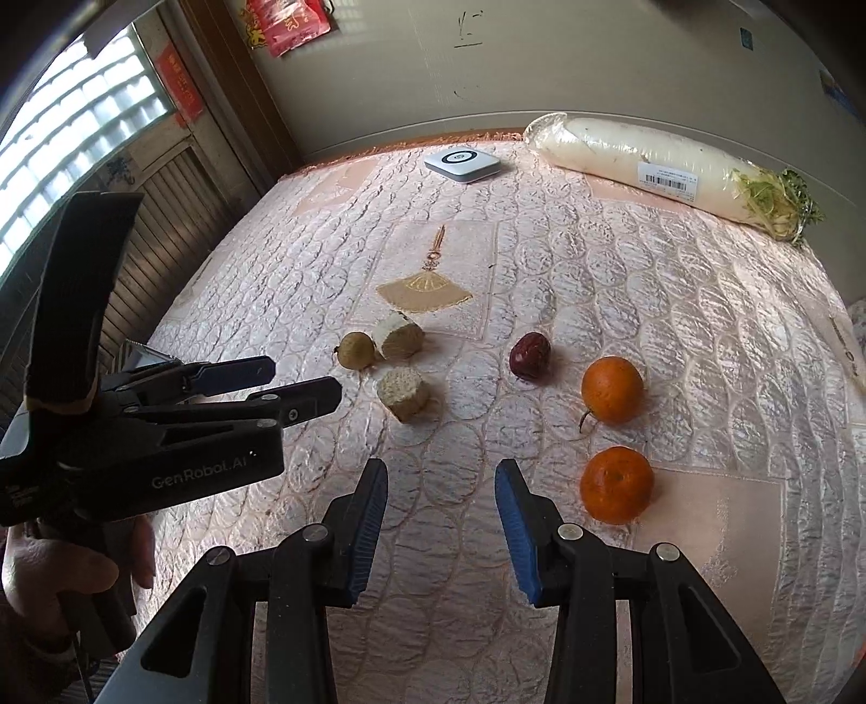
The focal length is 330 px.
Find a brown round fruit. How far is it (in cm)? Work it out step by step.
Position in the image: (358, 351)
Opposite edges: (355, 331), (355, 370)
Apparent span = 370 - 331 = 39 px
Real span ≈ 2.5 cm
Depth = focal length · real span / apparent span = 330 · 2.5 / 39 = 21.2 cm
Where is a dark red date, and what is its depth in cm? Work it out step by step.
Position in the image: (531, 355)
Opposite edges: (510, 353), (550, 359)
Apparent span = √((550 - 510)² + (359 - 353)²) = 40 px
Real span ≈ 2.2 cm
Depth = focal length · real span / apparent span = 330 · 2.2 / 40 = 18.2 cm
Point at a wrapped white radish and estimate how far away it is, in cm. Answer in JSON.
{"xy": [666, 165], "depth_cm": 19.9}
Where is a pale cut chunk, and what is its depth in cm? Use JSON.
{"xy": [401, 334], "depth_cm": 19.4}
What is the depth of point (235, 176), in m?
0.54
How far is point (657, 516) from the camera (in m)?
0.12
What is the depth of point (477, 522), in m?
0.15
